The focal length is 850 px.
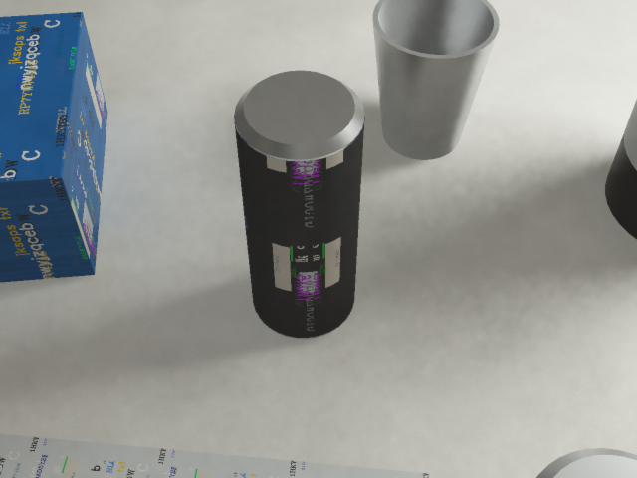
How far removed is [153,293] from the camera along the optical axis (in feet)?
1.465

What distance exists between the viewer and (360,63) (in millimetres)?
568

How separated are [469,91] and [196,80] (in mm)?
187

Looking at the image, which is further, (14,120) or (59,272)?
(59,272)

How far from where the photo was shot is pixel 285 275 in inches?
15.15

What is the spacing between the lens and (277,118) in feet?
1.102

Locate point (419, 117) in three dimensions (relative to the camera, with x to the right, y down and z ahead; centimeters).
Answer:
(5.7, -6.9, 47.8)

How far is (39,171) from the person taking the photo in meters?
0.397

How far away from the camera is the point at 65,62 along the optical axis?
449mm

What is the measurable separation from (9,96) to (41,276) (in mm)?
95

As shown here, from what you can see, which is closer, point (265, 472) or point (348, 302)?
point (265, 472)

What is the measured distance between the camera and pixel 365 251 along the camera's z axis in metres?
0.465

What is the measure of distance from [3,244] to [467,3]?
0.930ft

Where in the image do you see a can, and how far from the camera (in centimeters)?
[301, 198], 34.3 centimeters

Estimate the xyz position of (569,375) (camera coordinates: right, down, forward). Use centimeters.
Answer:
(12.3, 6.7, 41.5)

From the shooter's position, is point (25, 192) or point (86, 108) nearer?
point (25, 192)

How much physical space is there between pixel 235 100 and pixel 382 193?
0.401ft

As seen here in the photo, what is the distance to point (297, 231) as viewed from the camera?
36.0cm
